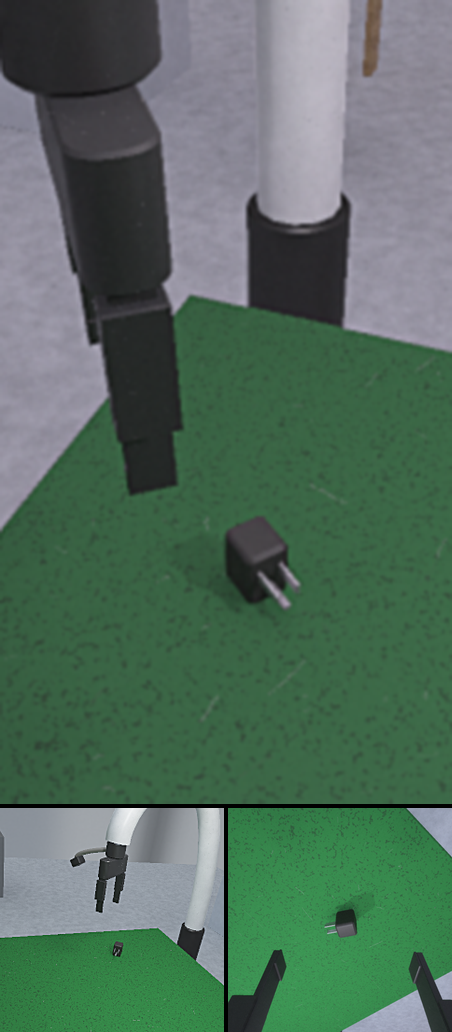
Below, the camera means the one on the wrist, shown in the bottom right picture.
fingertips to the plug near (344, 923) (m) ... 0.115
